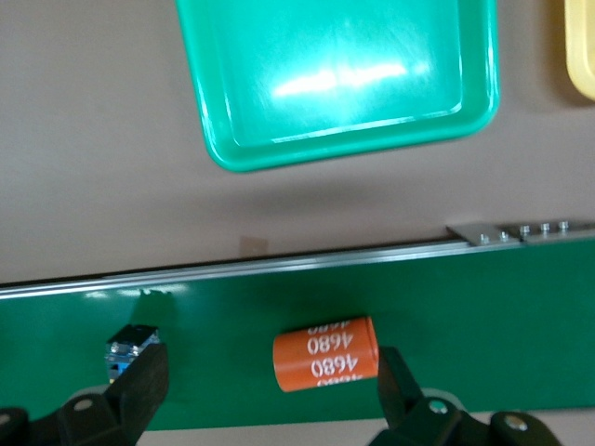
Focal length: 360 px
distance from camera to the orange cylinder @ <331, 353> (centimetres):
28
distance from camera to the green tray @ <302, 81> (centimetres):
32
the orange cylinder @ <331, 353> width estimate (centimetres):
4
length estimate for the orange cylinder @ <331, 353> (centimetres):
8
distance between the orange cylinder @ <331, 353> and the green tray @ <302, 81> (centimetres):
23
